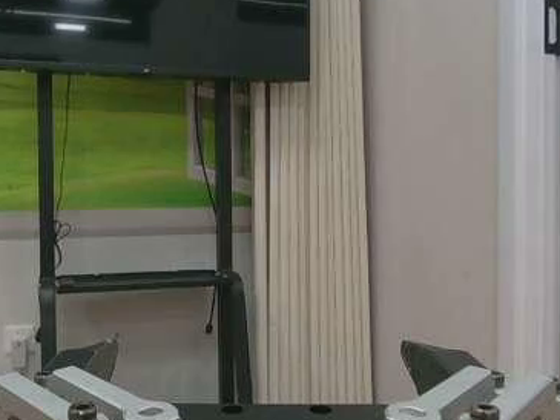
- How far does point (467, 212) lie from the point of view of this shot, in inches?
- 60 in.
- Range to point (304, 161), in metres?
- 1.84 m.
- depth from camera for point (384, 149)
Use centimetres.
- 185 cm.
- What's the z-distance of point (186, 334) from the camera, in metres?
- 1.88 m.
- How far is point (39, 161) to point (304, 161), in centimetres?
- 77 cm.
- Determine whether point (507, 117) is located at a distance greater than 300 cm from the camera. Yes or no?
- No.
